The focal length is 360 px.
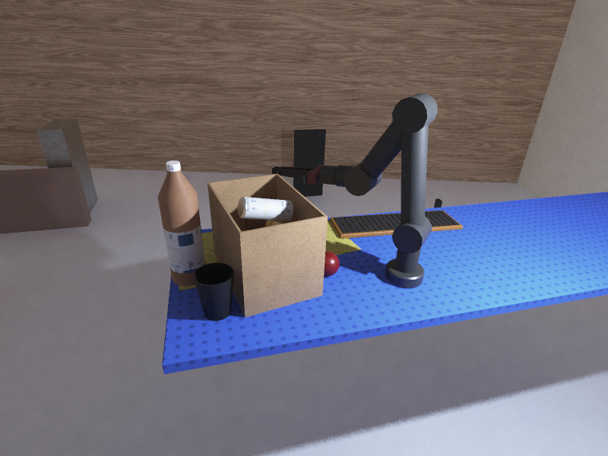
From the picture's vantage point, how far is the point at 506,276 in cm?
100.8

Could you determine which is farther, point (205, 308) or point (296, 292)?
point (296, 292)

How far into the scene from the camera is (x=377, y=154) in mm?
878

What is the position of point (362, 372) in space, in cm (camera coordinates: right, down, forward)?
(30.2, 74.2, 186.6)

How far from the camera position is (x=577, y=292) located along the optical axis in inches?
37.53

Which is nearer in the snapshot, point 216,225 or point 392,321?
point 392,321

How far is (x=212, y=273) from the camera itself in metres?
0.84

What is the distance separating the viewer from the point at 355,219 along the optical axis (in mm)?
1254

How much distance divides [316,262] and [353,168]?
0.26 m

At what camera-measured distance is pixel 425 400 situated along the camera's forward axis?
68.19 inches

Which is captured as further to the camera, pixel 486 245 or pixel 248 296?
pixel 486 245

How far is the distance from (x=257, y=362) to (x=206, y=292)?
1.27 meters

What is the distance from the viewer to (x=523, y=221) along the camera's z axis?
1.32m

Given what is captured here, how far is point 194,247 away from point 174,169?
7.71 inches

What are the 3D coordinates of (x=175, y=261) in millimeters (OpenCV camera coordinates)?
(-317, 83, 895)

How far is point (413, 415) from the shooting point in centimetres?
166.4

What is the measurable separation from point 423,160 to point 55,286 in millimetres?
2551
